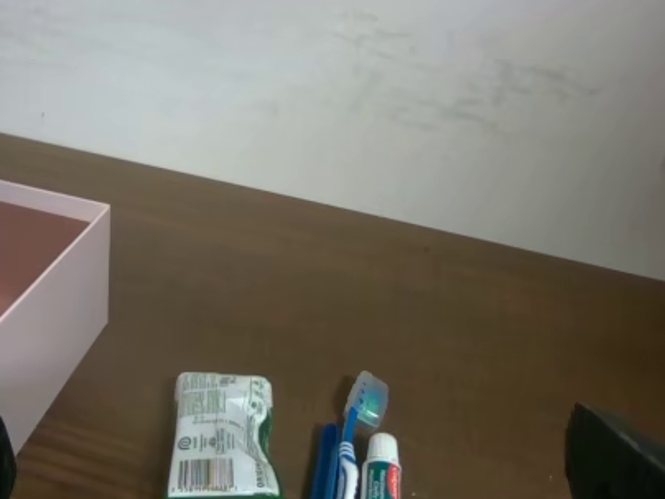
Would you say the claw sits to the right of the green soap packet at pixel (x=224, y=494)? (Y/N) Y
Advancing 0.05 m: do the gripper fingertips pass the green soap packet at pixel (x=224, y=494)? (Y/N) N
